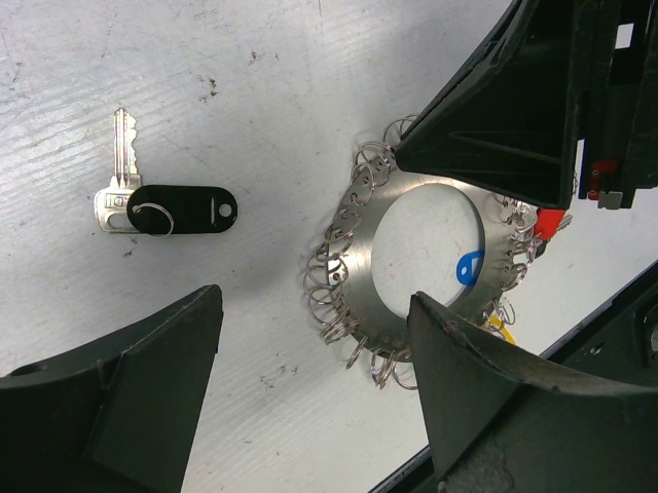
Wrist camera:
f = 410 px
1. For someone facing the lens head-on, which arm, left or right, would have to reach across their body to touch the blue-tagged key at [467, 276]?
right
2. If the blue-tagged key at [467, 276] is pushed straight away from the black-tagged key at [197, 210], which way does the blue-tagged key at [467, 276] slide in the image, right or left?
right
3. After the wrist spins the camera 360 degrees about its viewing axis, where does the black-tagged key at [197, 210] appear, right or left?
left
